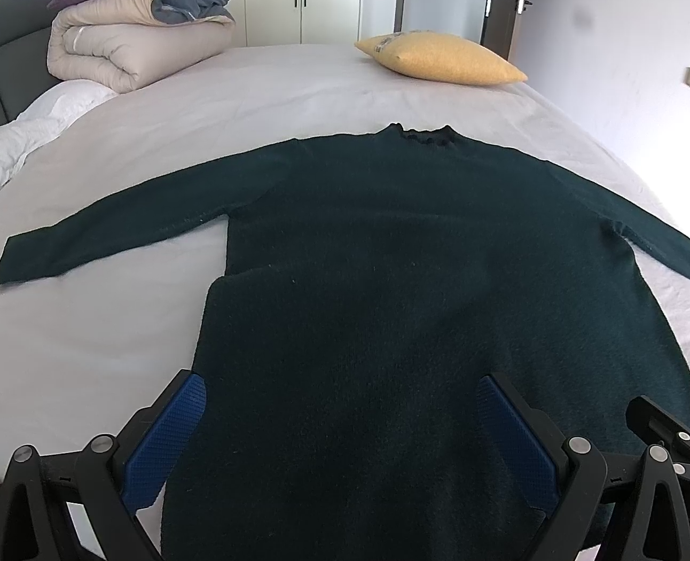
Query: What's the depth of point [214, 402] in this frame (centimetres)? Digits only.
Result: 22.4
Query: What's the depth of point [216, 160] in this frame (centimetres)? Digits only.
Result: 46.8
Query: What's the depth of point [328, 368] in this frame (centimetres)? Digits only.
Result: 24.6
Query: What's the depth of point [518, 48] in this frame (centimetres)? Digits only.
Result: 214.8
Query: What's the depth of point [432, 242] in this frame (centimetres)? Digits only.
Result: 34.3
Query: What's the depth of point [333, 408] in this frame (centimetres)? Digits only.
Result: 22.5
